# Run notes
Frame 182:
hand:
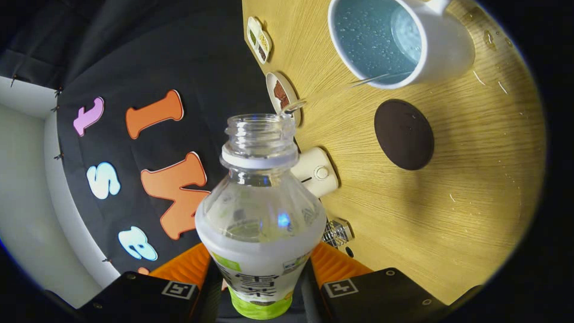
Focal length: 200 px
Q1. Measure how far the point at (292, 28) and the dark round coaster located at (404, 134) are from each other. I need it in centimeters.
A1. 29.3

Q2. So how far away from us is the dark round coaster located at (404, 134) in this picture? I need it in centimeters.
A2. 20.3

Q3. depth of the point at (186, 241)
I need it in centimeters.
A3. 66.8

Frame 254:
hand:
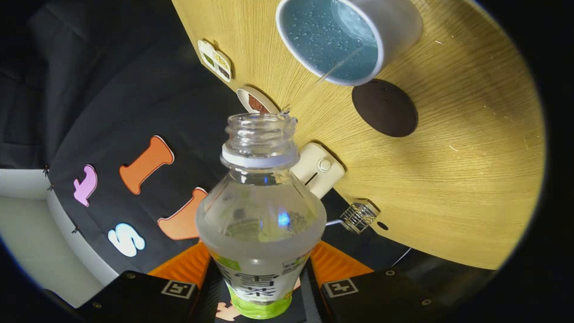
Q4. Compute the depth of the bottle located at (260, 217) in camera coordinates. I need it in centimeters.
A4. 7.7

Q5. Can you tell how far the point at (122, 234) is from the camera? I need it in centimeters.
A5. 62.8

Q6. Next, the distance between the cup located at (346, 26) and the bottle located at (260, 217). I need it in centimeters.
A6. 17.5

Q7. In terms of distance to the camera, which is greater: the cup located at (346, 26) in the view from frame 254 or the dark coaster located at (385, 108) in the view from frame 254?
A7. dark coaster

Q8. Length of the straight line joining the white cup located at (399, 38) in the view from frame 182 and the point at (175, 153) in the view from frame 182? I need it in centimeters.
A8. 76.9

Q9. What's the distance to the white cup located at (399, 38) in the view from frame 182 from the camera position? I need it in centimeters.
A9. 10.9

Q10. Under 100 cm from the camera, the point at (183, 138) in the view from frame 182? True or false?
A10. true

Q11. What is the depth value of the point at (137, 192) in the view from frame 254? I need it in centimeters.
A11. 65.4

